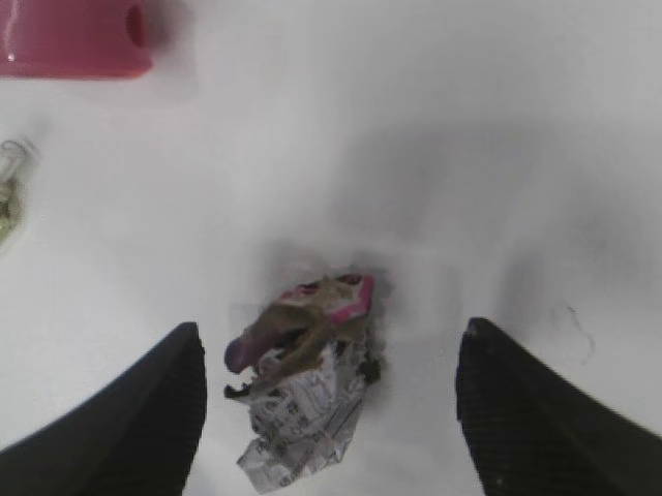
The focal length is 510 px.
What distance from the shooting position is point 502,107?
11.0 centimetres

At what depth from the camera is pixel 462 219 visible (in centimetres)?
11.9

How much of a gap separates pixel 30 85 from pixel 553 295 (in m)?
0.135

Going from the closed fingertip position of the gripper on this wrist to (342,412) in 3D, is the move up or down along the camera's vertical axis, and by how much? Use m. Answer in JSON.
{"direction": "down", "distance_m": 0.022}

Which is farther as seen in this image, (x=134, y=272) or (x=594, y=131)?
(x=134, y=272)

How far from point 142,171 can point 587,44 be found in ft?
0.341

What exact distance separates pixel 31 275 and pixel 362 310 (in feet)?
0.316

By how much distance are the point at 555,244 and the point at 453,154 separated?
3.2cm

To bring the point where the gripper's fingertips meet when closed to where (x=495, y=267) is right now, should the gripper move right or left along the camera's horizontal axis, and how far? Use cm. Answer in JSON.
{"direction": "right", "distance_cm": 4.0}

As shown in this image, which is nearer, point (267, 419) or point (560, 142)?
point (560, 142)

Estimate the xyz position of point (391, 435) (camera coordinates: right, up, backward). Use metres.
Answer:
(0.016, -0.058, -0.142)

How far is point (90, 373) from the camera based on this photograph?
15.1 cm

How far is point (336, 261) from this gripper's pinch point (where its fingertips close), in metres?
0.018

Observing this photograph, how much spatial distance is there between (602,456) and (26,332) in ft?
0.490

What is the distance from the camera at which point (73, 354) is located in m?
0.149

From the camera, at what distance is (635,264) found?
0.381 feet

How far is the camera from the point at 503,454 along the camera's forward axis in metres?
0.094

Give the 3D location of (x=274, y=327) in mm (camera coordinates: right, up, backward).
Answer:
(-11, -19, -99)

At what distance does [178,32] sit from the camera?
0.114 meters

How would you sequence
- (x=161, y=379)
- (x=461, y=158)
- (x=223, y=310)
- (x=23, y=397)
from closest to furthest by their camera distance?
1. (x=161, y=379)
2. (x=461, y=158)
3. (x=223, y=310)
4. (x=23, y=397)

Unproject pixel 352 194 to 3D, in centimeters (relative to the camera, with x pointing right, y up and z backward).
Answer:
(0.5, 0.8, -12.1)

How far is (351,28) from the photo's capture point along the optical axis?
0.109 m

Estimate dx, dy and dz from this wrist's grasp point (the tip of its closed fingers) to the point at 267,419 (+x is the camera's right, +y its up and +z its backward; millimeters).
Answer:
(-16, -24, -12)

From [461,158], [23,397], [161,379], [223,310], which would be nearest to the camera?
[161,379]

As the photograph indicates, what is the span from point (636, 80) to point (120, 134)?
116mm

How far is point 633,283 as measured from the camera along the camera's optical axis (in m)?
0.118
